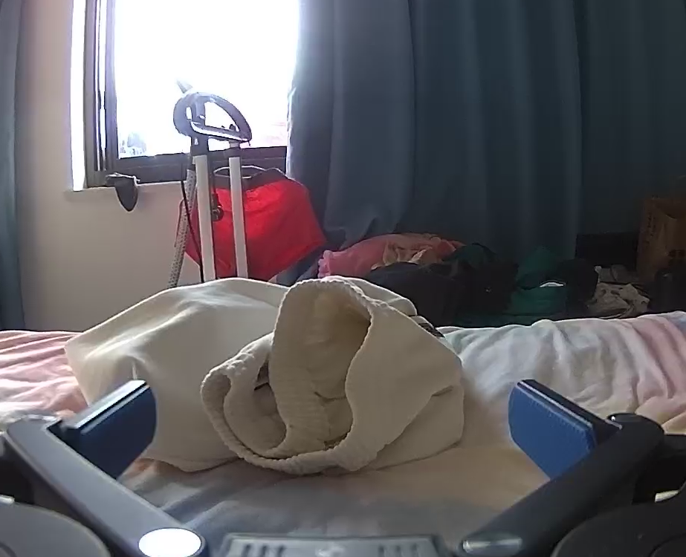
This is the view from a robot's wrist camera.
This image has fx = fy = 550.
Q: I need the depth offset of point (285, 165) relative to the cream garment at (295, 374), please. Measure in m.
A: ~1.33m
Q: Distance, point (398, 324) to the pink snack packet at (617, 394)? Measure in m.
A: I can't spot any pink snack packet.
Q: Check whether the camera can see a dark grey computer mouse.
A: No
